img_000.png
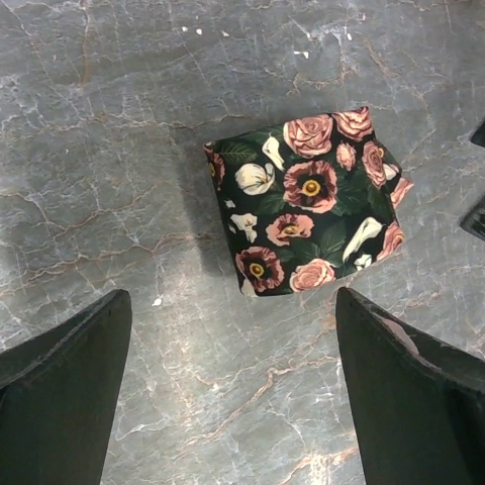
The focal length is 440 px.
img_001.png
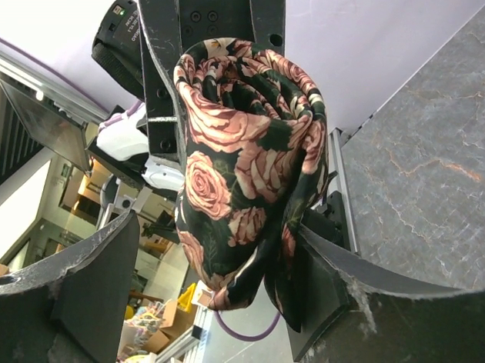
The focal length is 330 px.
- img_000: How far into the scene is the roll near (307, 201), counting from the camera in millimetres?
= 178
